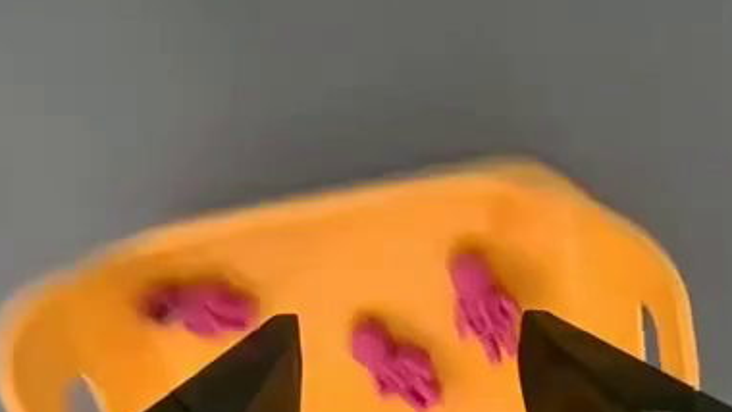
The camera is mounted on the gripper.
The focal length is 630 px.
Relative to my gripper, is the yellow tray at 313,247 on the left or the right? Tell me briefly.
Relative to my fingers, the yellow tray at 313,247 is on my left.

